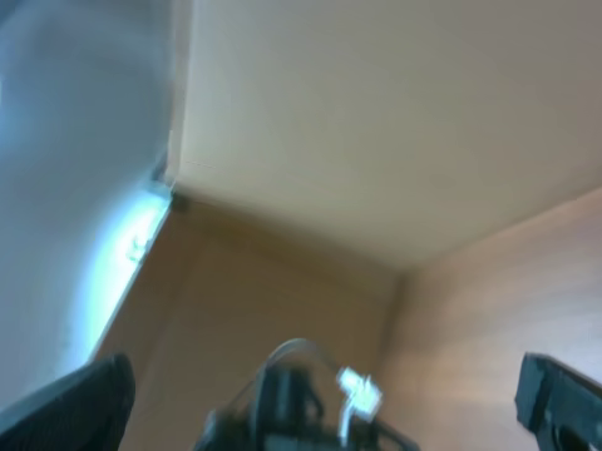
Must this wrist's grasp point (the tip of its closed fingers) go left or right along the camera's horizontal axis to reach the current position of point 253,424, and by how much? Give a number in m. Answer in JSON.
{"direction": "left", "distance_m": 0.064}

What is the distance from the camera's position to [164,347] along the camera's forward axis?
1.103 meters

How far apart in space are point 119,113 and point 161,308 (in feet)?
5.075

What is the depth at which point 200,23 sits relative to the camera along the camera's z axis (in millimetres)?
685

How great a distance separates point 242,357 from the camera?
1.134 meters

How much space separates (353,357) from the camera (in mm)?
1204

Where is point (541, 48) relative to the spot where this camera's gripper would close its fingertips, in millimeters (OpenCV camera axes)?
(313, -271, 419)

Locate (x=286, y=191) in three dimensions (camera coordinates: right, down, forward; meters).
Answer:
(-0.036, -0.092, 1.098)

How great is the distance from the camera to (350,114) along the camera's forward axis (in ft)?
2.472

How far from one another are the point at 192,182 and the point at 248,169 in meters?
0.250

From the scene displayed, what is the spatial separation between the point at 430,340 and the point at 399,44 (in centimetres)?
69.3

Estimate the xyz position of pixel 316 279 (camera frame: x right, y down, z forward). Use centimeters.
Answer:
(5.1, 16.6, 124.2)

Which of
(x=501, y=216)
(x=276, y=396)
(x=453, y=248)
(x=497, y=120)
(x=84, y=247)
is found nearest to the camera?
(x=276, y=396)

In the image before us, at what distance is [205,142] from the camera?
3.320ft

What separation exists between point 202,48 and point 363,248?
2.440 ft

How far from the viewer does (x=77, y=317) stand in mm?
1929

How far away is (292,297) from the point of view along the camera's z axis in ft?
3.971

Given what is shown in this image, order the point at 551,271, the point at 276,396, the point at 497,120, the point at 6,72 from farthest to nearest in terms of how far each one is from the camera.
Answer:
the point at 6,72 > the point at 551,271 > the point at 497,120 > the point at 276,396

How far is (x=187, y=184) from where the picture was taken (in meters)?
1.253

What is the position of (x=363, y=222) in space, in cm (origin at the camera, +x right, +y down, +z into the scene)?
(17.2, -0.8, 110.7)

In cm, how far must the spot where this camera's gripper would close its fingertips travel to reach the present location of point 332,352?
115.2

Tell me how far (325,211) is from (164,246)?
0.467 meters

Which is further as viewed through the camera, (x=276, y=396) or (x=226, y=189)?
(x=226, y=189)

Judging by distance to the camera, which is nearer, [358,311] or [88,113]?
[358,311]

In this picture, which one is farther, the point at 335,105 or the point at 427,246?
the point at 427,246

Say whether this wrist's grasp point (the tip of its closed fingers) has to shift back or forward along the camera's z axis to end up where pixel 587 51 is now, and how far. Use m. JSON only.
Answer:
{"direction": "forward", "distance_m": 0.402}

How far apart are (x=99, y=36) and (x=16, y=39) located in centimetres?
39.5
